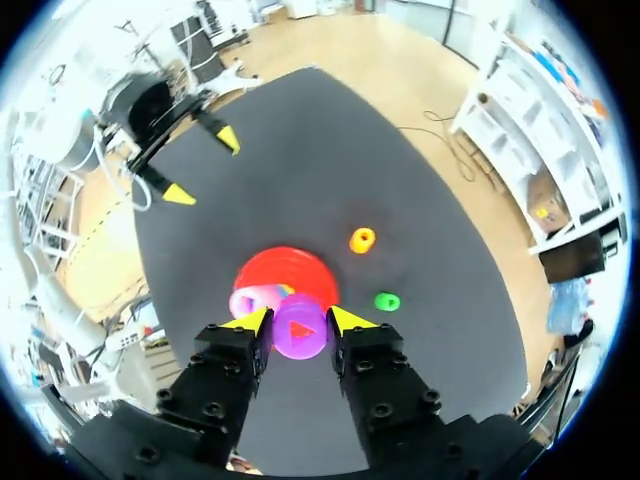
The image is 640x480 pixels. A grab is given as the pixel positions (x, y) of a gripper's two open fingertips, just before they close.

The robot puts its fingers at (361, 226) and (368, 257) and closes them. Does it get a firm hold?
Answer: Yes

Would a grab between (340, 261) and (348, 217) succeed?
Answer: No

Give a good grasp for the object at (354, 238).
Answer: [[347, 234], [374, 250]]

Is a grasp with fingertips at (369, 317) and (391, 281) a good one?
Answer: Yes

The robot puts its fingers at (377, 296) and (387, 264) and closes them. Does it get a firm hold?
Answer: No

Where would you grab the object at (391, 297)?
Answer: [[381, 315], [389, 287]]

